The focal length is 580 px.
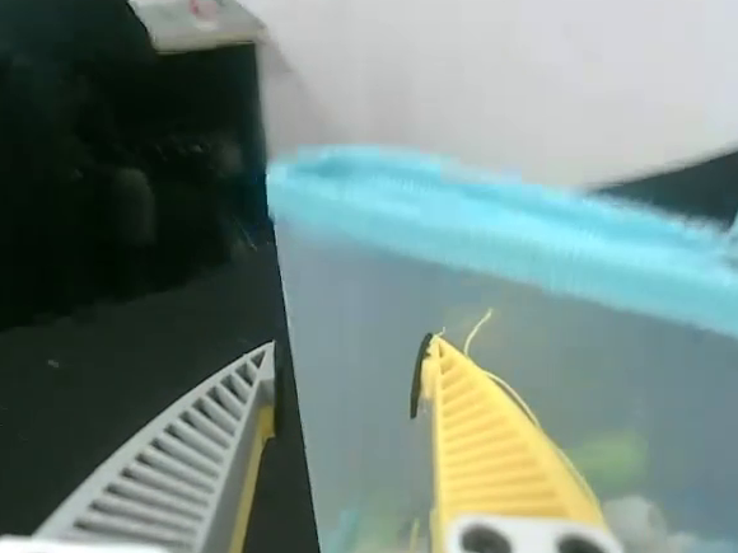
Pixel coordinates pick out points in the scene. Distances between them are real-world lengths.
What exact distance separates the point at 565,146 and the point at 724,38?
0.235m

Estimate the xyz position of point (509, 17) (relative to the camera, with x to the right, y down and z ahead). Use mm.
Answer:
(187, -346, 786)

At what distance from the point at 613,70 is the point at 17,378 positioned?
2.208 ft

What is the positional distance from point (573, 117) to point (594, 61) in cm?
7.7

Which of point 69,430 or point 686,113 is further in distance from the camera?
point 686,113

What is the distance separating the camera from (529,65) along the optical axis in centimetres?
78.2

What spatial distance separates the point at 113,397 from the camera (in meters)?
0.399

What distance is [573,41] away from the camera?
0.711m

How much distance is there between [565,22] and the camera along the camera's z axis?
71.0 cm

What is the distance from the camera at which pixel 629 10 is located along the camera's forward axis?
63.4cm

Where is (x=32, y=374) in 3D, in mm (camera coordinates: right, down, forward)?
(-251, 73, 423)

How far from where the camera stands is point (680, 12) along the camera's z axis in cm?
58.9

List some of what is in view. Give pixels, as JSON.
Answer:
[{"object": "dark cabinet", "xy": [80, 172]}, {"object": "pouch", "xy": [563, 364]}]

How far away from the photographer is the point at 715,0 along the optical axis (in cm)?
55.6

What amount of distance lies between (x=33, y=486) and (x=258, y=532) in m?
0.143

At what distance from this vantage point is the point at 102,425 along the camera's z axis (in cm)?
37.7

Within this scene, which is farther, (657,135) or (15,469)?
(657,135)
